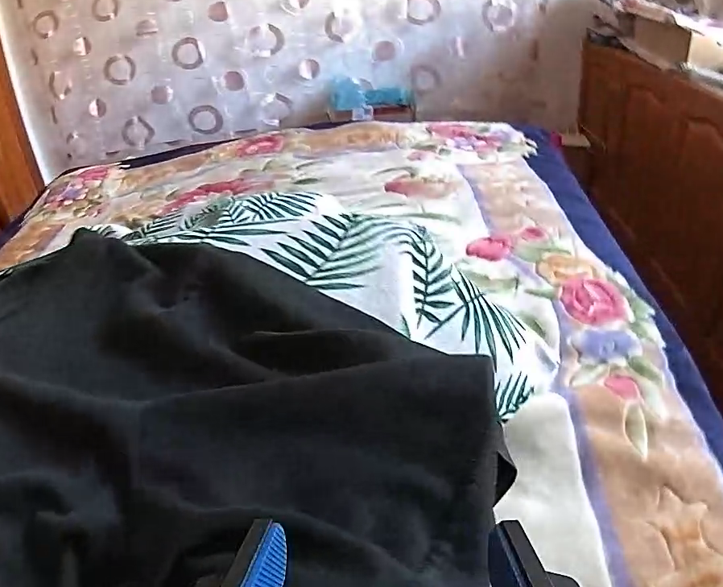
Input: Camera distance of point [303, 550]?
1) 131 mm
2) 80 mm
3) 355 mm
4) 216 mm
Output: 1
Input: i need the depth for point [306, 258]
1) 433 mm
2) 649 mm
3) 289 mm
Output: 3
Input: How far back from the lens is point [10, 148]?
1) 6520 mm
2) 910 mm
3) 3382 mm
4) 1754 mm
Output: 4
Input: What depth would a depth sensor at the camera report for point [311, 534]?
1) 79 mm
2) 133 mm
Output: 2
